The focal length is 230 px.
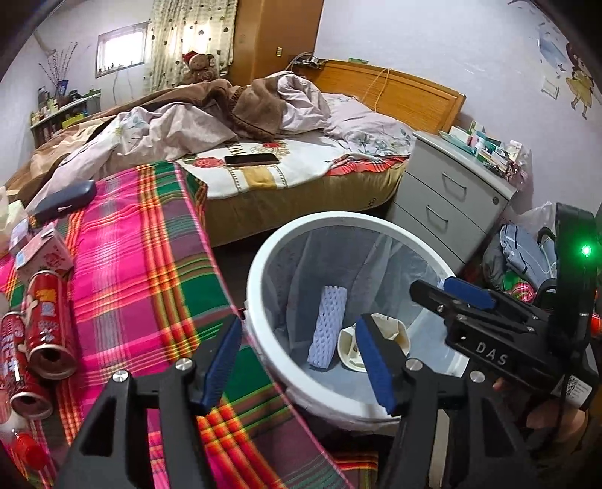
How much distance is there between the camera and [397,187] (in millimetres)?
787

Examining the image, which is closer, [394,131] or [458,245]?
[458,245]

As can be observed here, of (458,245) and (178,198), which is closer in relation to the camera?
(178,198)

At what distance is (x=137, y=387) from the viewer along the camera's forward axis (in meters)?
0.061

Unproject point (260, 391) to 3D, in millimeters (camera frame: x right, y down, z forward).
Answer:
(-25, 89, 139)

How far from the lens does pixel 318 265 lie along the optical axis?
1.005ft

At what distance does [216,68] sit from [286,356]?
8.560 ft

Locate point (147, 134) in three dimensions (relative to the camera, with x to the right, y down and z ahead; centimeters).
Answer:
(-43.7, -36.6, 49.6)

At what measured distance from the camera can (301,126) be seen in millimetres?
782

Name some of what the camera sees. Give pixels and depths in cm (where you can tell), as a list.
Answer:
- carton [44, 255]
- plaid cloth [143, 264]: 19.2 cm
- bin [262, 338]: 16.0 cm

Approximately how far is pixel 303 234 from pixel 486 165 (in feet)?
2.546

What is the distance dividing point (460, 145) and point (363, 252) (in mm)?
766

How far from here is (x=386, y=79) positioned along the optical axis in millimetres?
934

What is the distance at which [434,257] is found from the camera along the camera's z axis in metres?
0.253

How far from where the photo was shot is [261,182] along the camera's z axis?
562 mm

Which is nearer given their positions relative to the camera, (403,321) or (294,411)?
(294,411)

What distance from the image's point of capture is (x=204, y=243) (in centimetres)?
22.9

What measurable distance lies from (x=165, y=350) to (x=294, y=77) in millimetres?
1053
